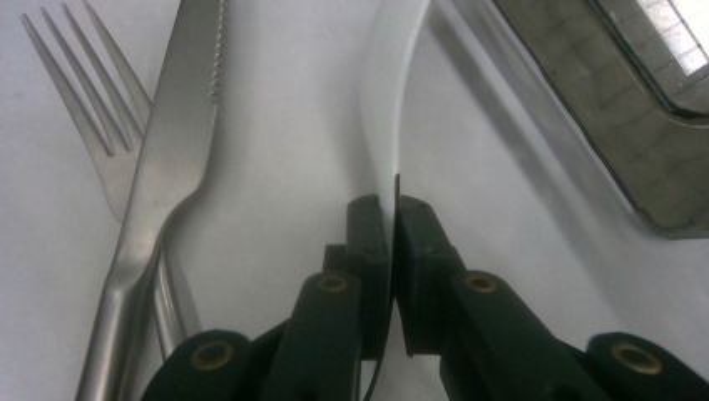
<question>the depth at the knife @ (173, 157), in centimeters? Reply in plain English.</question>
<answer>Relative to the camera, the knife @ (173, 157) sits at a depth of 10.5 cm.</answer>
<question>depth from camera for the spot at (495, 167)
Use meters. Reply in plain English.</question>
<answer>The z-distance from the camera to the spot at (495, 167) is 0.119 m.</answer>
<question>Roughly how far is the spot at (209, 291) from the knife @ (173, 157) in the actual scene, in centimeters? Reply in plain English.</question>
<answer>Between the spot at (209, 291) and the knife @ (173, 157), the distance is 4.1 cm.</answer>
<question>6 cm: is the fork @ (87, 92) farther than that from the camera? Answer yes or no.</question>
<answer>yes</answer>
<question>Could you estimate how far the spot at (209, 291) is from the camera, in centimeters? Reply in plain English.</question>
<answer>Along the camera's viewing axis, the spot at (209, 291) is 11.0 cm out.</answer>
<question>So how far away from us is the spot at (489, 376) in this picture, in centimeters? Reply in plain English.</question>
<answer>The distance from the camera to the spot at (489, 376) is 4.9 cm.</answer>
